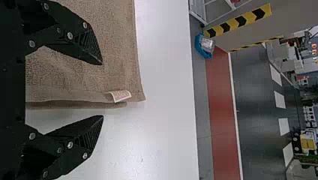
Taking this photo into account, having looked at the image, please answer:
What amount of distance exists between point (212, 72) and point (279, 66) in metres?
5.985

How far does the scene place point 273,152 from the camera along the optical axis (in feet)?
13.846

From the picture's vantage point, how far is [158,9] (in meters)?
0.354

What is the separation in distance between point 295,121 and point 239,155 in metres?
8.335

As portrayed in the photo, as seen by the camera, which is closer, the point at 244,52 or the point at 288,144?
the point at 244,52

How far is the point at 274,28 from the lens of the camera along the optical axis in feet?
6.672

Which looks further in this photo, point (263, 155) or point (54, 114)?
point (263, 155)

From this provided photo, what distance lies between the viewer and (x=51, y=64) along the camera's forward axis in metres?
0.177

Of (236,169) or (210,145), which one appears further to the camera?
(236,169)

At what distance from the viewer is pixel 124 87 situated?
0.838 feet

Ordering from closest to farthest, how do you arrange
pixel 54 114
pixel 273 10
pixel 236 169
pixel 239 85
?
1. pixel 54 114
2. pixel 273 10
3. pixel 236 169
4. pixel 239 85

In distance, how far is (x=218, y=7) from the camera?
212.0cm

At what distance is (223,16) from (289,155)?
6207mm

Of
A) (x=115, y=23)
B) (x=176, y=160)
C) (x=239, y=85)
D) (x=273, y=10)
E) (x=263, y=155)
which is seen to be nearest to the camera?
(x=115, y=23)

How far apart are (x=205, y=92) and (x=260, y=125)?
2.490 metres

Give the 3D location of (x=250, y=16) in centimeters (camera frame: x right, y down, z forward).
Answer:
(102.3, -83.0, 184.8)

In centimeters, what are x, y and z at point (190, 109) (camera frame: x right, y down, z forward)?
(6.6, 4.6, 37.6)

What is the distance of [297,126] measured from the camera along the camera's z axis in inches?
340.83

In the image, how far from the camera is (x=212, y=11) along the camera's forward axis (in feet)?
7.163

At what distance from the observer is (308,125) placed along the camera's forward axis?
11.085m

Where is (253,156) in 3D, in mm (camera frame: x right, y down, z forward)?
(1737, 1286, 3060)

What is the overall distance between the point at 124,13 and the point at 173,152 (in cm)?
26.8

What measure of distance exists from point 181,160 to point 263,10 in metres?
2.043
